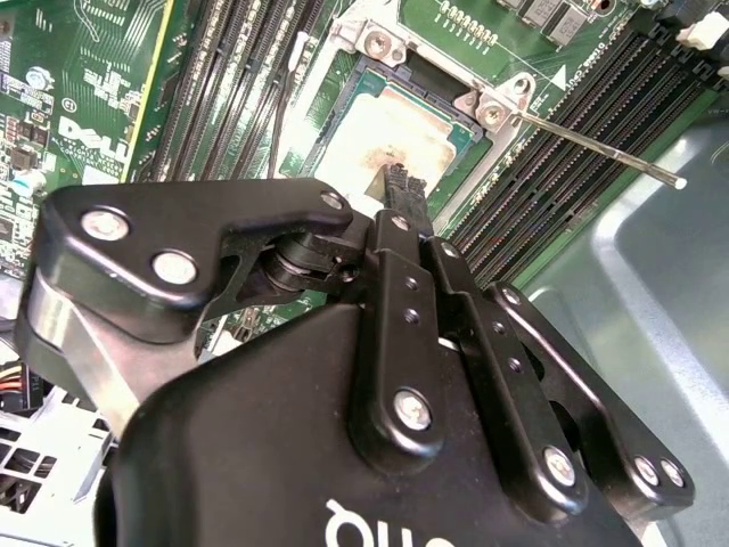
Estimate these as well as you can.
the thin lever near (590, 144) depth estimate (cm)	12.6
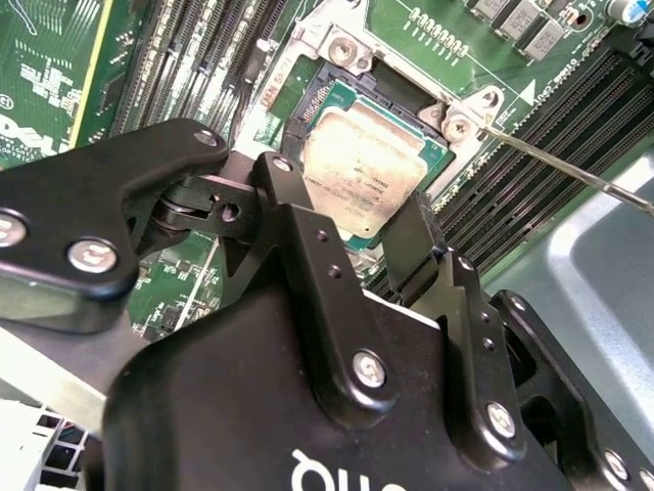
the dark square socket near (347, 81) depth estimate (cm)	12.9
